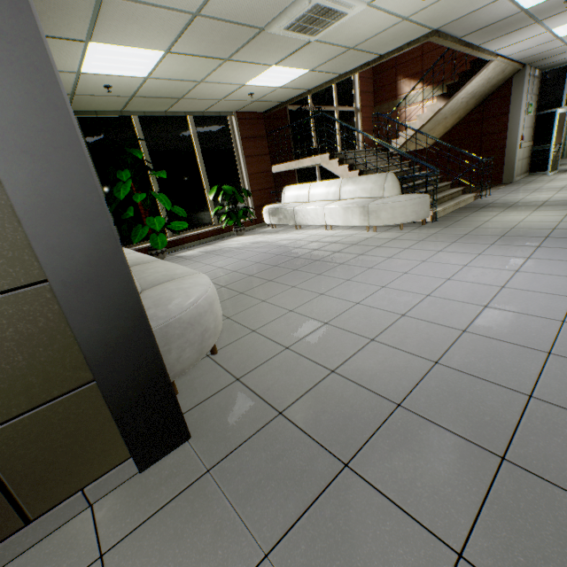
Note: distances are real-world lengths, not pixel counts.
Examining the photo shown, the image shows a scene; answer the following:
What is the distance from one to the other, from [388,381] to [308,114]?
31.4ft

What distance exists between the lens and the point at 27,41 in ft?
3.25

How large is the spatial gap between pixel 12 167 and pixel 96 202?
0.26m

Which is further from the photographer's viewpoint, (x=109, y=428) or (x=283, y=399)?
(x=283, y=399)

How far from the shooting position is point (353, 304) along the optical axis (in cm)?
298

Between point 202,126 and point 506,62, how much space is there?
811 cm

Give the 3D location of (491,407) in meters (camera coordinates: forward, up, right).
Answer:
(1.56, -0.68, 1.14)

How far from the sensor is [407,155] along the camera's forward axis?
6012 millimetres

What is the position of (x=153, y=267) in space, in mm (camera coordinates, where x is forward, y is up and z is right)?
(3217, 186, -1473)

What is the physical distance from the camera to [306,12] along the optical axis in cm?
359

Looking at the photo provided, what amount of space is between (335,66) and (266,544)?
7312 millimetres

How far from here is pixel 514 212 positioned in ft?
18.4

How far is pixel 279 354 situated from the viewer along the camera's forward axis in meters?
2.34

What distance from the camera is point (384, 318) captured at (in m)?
2.61

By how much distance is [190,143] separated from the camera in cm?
758

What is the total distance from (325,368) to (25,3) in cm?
227

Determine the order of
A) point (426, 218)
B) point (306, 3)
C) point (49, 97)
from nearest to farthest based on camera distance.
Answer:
point (49, 97)
point (306, 3)
point (426, 218)

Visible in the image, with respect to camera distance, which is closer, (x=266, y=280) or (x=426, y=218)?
(x=266, y=280)

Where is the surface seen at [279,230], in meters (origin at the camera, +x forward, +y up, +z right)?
(7.91, 1.47, -0.11)

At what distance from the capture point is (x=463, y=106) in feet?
28.8

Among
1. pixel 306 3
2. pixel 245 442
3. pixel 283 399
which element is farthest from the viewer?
pixel 306 3

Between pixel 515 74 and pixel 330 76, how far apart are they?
647 cm

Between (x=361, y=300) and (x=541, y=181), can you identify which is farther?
(x=541, y=181)
